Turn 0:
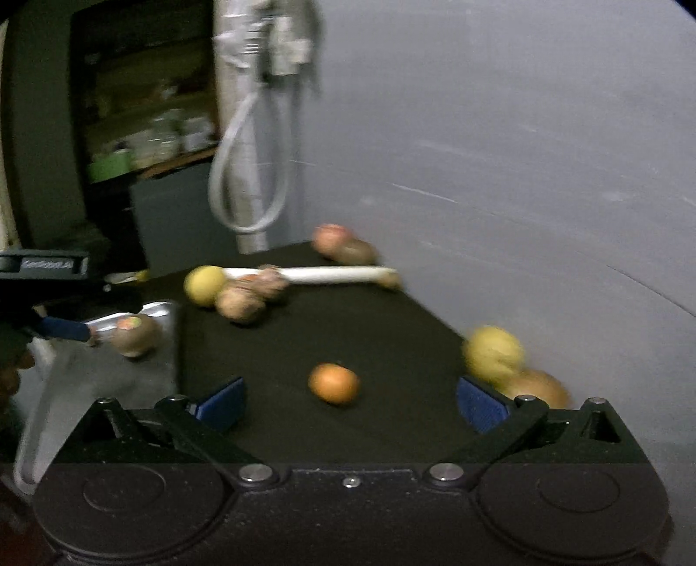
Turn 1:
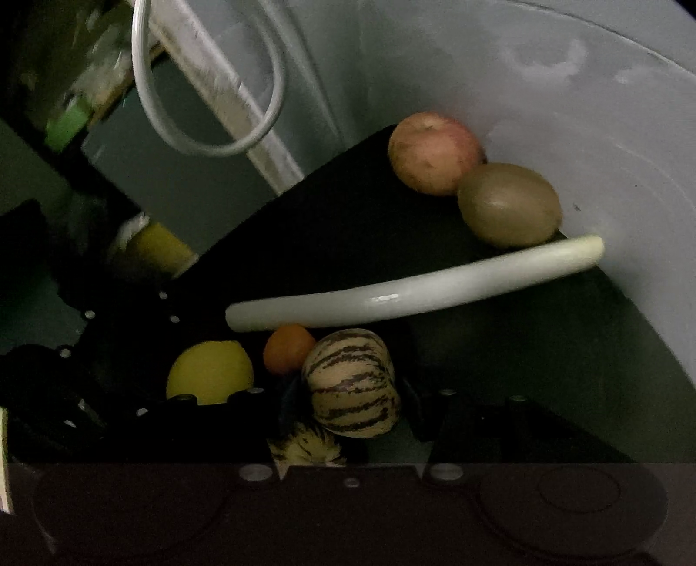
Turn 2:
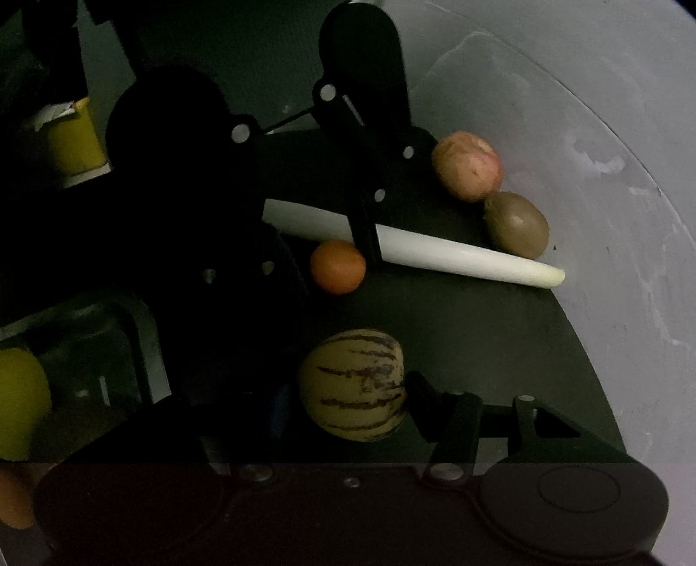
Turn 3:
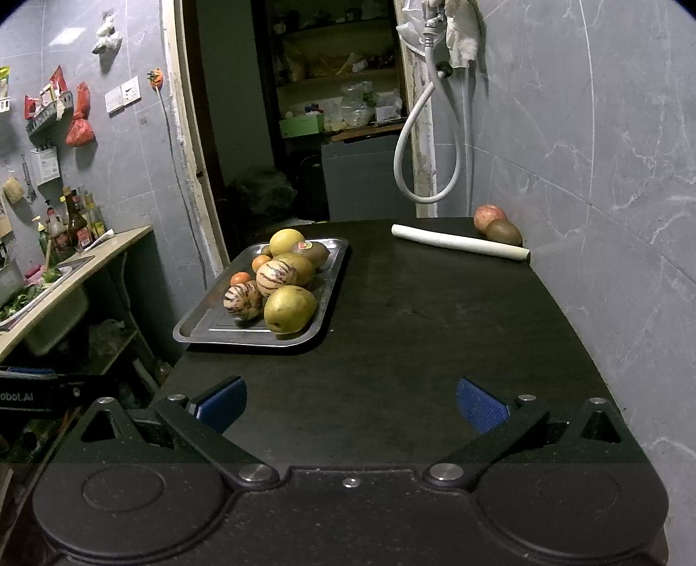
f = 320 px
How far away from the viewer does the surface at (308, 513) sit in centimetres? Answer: 4.5
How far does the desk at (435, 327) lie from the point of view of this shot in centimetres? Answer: 37.3
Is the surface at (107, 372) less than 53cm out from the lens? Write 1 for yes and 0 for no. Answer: 0
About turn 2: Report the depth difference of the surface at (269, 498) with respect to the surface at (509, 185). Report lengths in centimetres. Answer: -23.2
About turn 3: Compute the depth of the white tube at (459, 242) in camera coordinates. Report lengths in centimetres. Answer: 52.6
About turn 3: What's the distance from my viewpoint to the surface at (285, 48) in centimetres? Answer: 168.3
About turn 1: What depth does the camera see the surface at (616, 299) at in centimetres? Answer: 16.6
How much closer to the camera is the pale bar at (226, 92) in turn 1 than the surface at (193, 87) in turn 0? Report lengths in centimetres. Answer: 110.0
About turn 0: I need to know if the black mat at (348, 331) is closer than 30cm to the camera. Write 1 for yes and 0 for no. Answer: 0
